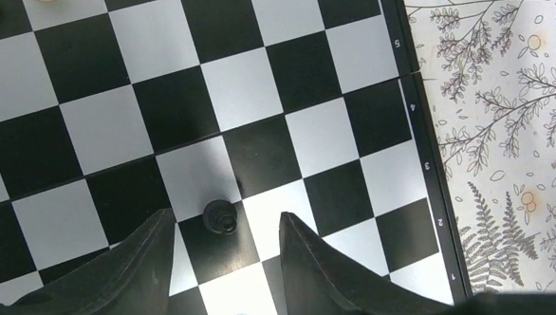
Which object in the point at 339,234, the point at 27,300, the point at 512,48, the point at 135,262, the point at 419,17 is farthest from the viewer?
the point at 512,48

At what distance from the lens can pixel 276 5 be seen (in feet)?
0.630

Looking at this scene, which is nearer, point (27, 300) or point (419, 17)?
point (27, 300)

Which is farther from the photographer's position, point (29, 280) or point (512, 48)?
point (512, 48)

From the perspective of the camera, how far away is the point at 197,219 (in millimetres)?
185

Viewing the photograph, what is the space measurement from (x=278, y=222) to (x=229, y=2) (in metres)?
0.105

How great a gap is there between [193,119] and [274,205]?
5.6cm

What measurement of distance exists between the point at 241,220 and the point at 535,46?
0.208 meters

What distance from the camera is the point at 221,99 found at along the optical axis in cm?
18.6

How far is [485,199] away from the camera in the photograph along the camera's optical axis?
256 millimetres

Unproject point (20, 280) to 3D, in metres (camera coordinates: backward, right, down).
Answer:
(-0.162, -0.110, 0.053)

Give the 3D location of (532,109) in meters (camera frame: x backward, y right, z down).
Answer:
(-0.263, 0.153, -0.029)

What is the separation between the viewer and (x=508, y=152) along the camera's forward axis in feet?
0.851

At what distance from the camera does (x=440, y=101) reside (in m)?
0.243

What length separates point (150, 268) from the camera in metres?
0.096

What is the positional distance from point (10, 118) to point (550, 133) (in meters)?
0.299

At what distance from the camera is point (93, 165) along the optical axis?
0.169 metres

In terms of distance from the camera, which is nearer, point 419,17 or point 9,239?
point 9,239

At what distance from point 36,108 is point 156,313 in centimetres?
11.0

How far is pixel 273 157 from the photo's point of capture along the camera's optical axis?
0.195 m

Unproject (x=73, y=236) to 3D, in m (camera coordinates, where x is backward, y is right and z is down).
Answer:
(-0.168, -0.089, 0.034)

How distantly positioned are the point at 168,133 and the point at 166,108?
11 millimetres

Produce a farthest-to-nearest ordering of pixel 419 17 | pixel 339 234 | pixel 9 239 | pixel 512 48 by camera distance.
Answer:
pixel 512 48
pixel 419 17
pixel 339 234
pixel 9 239
